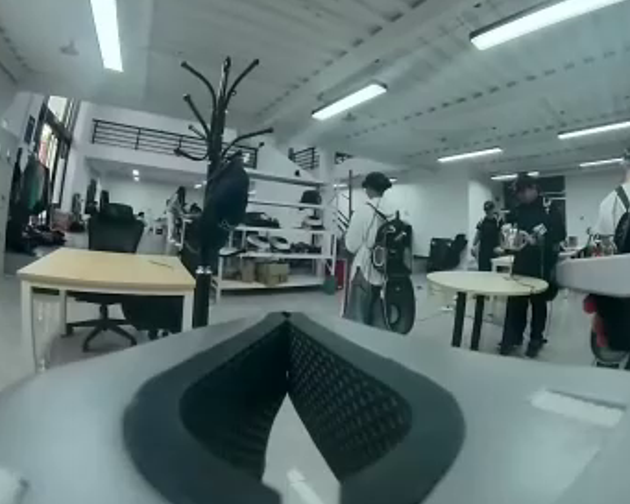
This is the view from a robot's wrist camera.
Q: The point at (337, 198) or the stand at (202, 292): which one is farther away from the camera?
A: the point at (337, 198)
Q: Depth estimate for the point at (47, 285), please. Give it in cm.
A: about 106 centimetres
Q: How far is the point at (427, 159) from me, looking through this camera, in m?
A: about 5.34 metres
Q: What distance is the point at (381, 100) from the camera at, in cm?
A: about 328 centimetres
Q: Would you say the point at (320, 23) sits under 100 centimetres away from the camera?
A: no
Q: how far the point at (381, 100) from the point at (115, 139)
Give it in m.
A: about 5.33 metres
